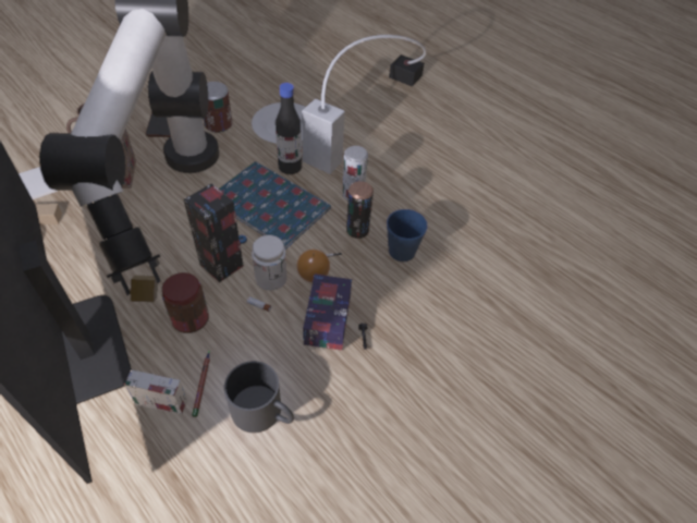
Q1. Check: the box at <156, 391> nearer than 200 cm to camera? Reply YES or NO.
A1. YES

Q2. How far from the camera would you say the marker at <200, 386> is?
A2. Maybe 104.1 cm.

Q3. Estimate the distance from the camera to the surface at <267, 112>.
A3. Roughly 154.6 cm.

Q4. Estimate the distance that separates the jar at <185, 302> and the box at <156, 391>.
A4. They're about 16.8 cm apart.

